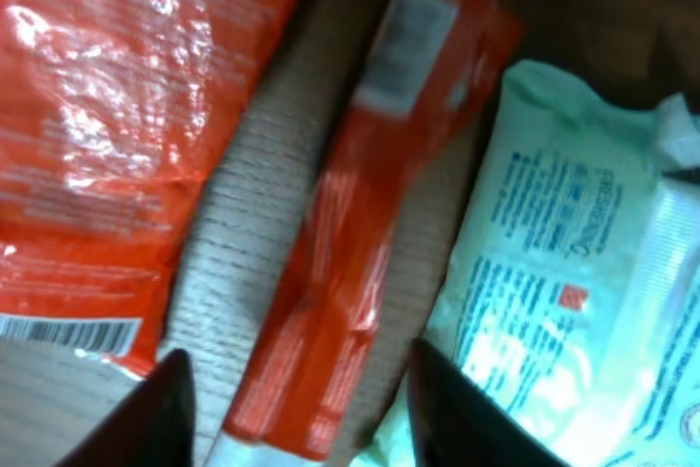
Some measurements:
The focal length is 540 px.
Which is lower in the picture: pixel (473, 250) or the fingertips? the fingertips
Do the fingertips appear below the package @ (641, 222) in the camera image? yes
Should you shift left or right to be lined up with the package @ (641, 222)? right
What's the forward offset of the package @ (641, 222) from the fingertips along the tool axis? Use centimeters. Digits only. 3.3
